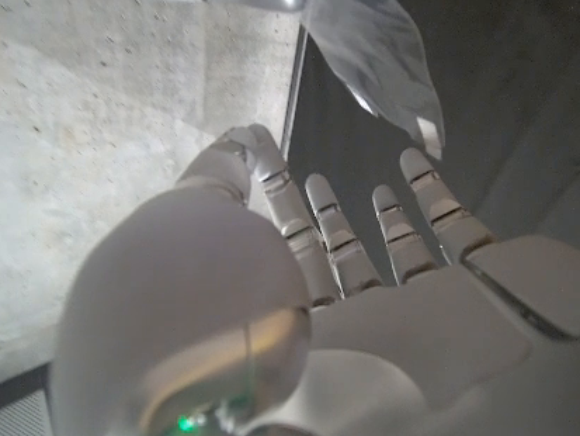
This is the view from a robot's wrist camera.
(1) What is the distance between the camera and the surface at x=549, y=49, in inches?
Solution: 15.4
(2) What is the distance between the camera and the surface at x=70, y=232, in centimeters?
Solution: 94.7
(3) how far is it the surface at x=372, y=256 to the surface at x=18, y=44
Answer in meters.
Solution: 0.826
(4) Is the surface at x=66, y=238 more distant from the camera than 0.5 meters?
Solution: Yep.
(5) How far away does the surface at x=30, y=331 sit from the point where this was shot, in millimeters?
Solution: 1080
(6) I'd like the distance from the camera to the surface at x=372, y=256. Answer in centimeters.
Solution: 77.1
